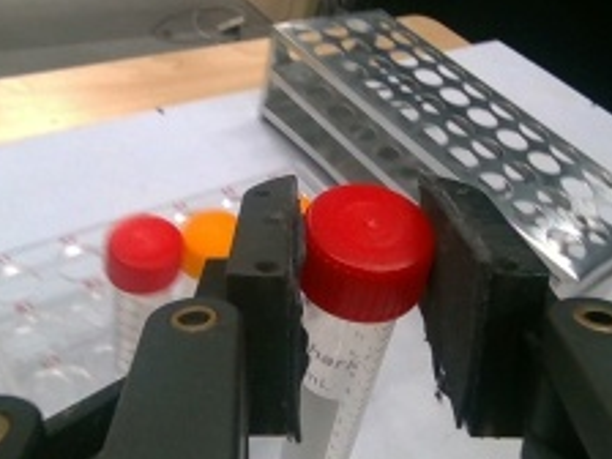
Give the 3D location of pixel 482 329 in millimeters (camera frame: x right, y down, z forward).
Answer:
(24, 13, 80)

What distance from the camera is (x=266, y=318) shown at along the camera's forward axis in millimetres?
78

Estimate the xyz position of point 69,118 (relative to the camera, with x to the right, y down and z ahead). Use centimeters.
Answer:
(-17.0, -8.0, 42.0)

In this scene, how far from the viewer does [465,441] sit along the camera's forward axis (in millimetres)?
281

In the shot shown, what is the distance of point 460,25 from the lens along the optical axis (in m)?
1.33

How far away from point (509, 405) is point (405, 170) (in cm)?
26.4

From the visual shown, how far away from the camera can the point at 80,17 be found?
5.999 ft

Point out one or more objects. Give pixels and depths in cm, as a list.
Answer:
- red-capped tube [362, 288]: 9.8 cm

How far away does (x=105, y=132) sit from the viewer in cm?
38.5

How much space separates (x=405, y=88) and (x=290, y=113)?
8.2cm

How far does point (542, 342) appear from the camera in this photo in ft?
0.25

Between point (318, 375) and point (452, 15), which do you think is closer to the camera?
point (318, 375)

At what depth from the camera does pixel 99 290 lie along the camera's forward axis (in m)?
0.21

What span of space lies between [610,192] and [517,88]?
0.26 metres

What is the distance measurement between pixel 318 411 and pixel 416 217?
0.182ft

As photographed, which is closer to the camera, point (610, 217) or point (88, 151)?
point (610, 217)

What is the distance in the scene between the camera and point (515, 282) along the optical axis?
77 millimetres

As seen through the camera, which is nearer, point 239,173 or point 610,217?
point 610,217
